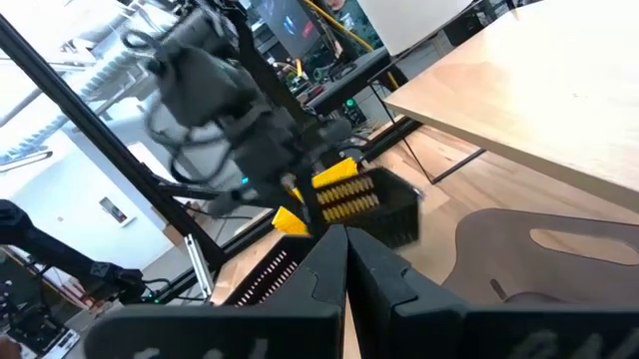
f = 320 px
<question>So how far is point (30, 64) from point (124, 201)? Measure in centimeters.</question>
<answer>~427.8 cm</answer>
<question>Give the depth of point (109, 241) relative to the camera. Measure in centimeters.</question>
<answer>~430.5 cm</answer>
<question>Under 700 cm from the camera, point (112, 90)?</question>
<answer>Yep</answer>
